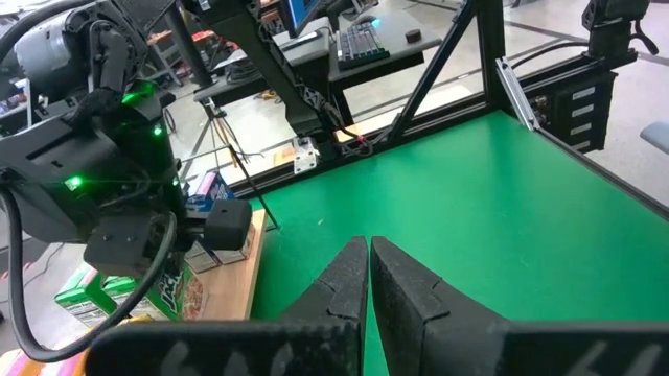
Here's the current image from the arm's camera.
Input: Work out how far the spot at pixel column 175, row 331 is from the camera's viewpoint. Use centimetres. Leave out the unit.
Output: 3.5
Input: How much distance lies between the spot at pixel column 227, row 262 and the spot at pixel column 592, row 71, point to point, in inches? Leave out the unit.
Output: 30.9
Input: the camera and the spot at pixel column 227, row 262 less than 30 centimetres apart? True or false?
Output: false
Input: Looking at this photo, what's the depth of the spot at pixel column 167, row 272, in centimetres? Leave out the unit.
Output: 39.0
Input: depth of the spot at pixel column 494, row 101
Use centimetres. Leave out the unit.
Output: 68.5
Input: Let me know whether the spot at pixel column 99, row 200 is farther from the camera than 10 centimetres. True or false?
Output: true
